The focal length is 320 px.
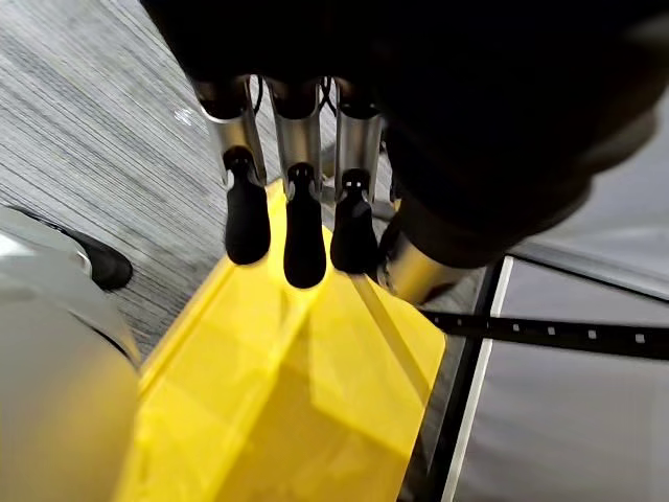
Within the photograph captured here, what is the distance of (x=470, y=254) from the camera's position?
0.078 meters

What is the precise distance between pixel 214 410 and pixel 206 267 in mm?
300

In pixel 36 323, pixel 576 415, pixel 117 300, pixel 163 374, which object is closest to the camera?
pixel 36 323

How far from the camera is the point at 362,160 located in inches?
4.62

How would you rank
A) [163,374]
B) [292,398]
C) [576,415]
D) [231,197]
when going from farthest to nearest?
[576,415]
[292,398]
[163,374]
[231,197]

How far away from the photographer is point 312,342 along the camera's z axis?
423 millimetres

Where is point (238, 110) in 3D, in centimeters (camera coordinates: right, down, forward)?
(-3.6, -5.1, 10.8)

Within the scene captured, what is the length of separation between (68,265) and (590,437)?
898 millimetres

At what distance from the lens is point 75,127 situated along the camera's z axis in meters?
0.496

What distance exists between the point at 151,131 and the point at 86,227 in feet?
0.646

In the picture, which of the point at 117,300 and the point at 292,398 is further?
the point at 117,300

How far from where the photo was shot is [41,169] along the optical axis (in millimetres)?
467

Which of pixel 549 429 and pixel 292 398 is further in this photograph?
pixel 549 429

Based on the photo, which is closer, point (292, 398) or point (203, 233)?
point (292, 398)

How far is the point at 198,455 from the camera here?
1.108 feet

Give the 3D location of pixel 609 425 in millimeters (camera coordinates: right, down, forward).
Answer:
(535, 334, 633)

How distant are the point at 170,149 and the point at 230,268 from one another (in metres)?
0.334

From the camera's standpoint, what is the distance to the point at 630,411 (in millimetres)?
622

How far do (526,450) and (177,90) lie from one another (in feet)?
3.415

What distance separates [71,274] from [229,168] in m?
0.178

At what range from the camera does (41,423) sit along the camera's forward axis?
2.82 inches

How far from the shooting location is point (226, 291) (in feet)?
1.235

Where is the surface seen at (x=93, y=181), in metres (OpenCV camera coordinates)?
(-0.395, -0.123, 0.502)
